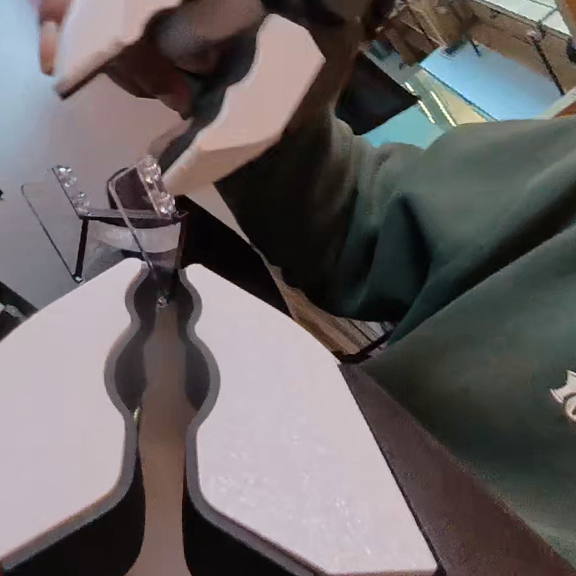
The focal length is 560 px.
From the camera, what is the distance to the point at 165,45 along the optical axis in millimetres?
222

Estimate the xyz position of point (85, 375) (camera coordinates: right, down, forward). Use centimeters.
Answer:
(-3.3, 1.4, 8.5)

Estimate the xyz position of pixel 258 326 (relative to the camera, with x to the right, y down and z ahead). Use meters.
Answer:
(-0.007, 0.007, 0.105)

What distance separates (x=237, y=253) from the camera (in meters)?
0.448

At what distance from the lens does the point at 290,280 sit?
459 mm

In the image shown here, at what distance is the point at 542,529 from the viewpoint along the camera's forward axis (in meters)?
0.275

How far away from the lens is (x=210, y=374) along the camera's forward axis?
0.091 m

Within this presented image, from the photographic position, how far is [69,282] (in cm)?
26.3

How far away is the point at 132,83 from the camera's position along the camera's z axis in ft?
0.800

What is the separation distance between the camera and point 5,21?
420 millimetres

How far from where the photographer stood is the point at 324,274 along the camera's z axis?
1.447 feet
